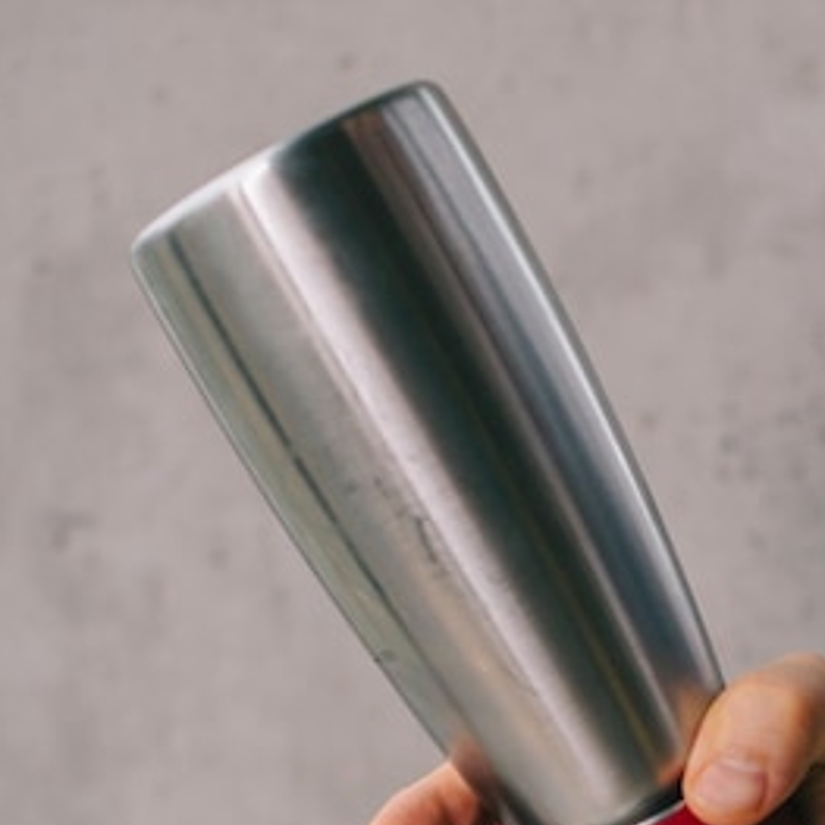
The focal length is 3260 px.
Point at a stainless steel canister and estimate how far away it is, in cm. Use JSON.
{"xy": [443, 456], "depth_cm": 71.8}
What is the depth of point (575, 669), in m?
0.750
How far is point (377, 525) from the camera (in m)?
0.725
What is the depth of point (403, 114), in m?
0.708
